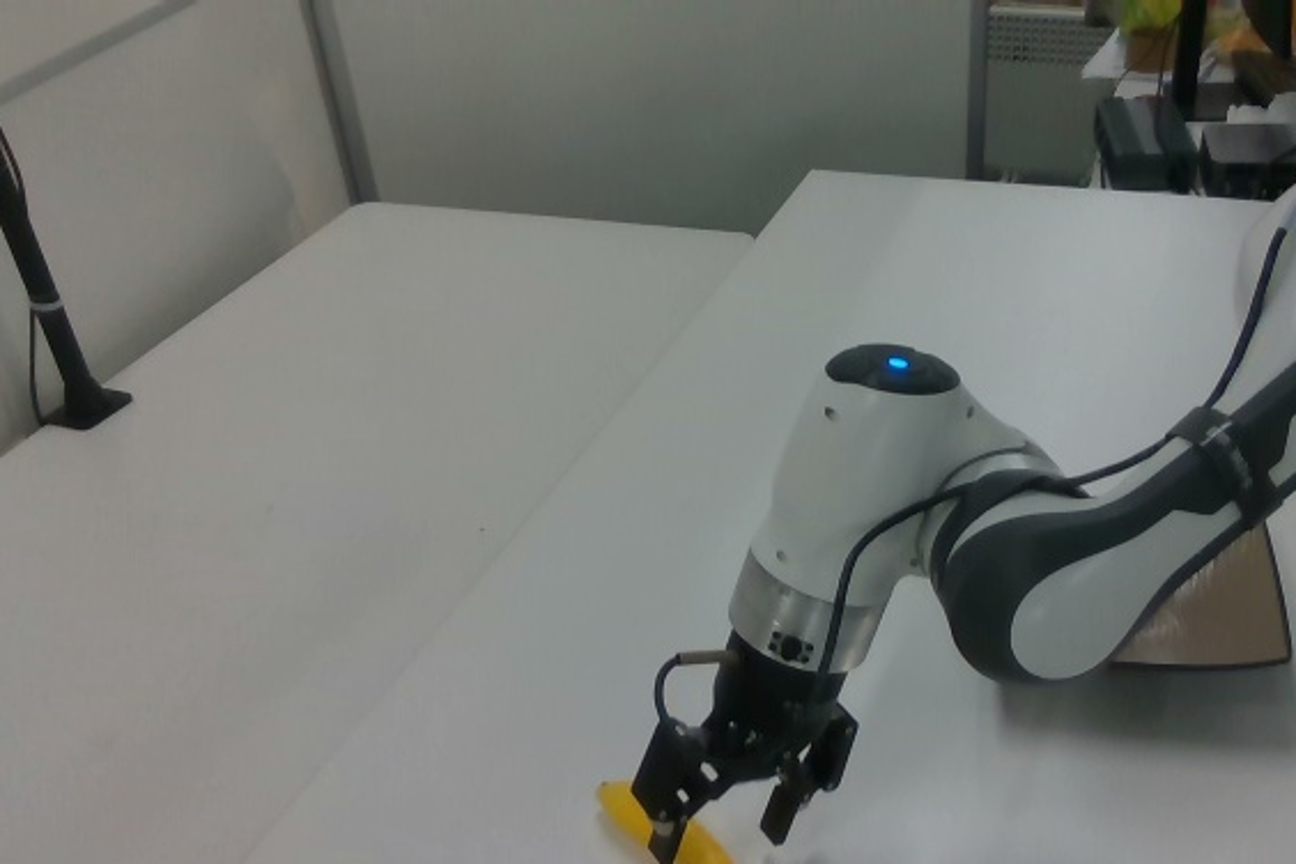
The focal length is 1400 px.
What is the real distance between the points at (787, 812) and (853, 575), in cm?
21.9
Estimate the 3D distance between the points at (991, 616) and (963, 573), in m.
0.030
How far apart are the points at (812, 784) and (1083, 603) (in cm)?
28.2
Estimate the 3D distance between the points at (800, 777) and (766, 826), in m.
0.067
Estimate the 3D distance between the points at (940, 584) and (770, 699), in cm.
12.5
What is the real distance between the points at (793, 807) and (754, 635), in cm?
16.9
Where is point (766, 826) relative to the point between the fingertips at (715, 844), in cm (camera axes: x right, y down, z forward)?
3.3, -0.7, 2.7
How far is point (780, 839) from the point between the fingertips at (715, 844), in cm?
4.5
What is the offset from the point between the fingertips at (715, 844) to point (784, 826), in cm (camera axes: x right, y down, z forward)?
4.5, -1.0, 1.0
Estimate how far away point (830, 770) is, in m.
0.909
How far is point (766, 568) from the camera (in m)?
0.785
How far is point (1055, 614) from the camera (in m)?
0.695
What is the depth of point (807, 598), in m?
0.773
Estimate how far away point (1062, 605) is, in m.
0.694
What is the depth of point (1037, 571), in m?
0.694
